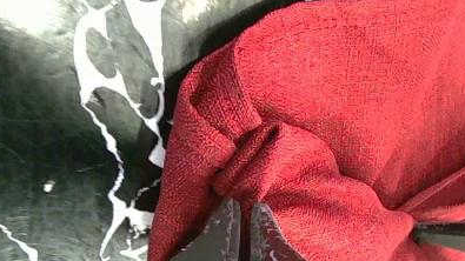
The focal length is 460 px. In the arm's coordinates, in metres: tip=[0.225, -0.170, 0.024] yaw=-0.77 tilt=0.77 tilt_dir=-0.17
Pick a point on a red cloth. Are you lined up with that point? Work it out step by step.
Red cloth: at (372, 116)
Where the gripper would land if lowered straight down: (218, 190)
Error right in the image ~ 0.072 m
Error up in the image ~ 0.013 m
Image right, in the arm's axes = (cos(yaw), sin(yaw)) = (cos(-0.77), sin(-0.77)) = (0.718, -0.696)
Image up, in the arm's axes = (-sin(yaw), cos(yaw)) = (0.696, 0.718)
Move = error right * image right + error up * image up = 0.072 * (0.718, -0.696) + 0.013 * (0.696, 0.718) = (0.061, -0.041) m
New position = tip + move = (0.225, -0.170) + (0.061, -0.041) = (0.286, -0.211) m
Distance to move = sqrt(0.061**2 + (-0.041)**2) = 0.073 m
Lined up (within 0.02 m)? 0.073 >= 0.02, so no
